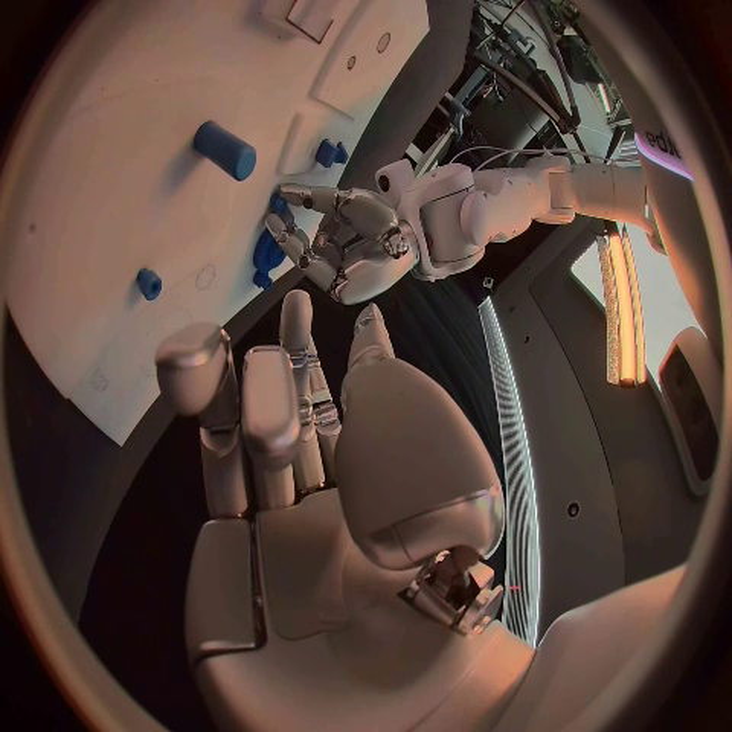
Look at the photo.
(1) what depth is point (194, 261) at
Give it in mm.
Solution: 128 mm
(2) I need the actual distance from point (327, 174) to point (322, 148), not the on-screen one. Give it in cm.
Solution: 7.7 cm
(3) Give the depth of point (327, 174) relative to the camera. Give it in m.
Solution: 0.246 m
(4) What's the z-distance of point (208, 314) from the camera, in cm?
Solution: 18.7 cm
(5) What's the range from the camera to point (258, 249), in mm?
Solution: 208 mm
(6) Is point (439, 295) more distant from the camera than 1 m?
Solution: Yes
